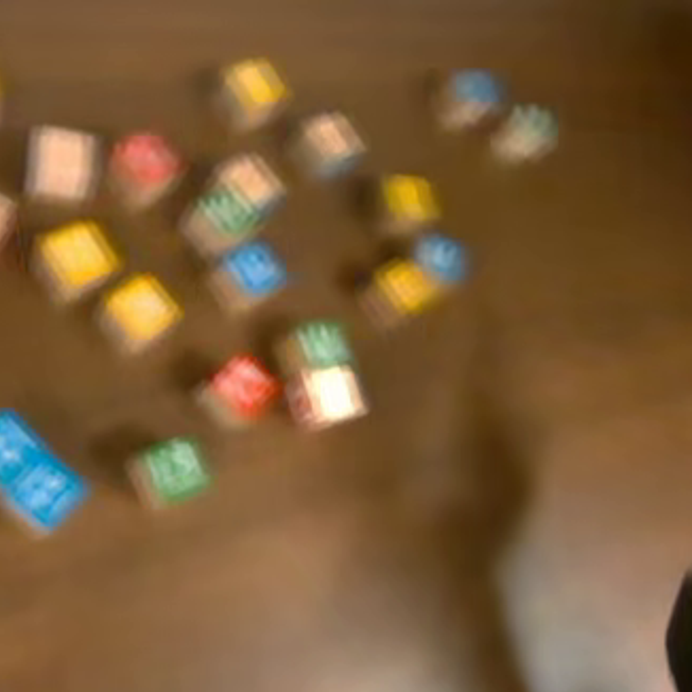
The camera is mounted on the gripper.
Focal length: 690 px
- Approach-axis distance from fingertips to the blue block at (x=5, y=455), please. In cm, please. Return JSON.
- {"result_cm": 23.2}
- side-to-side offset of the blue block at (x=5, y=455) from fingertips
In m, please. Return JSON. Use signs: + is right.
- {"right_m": -0.145}
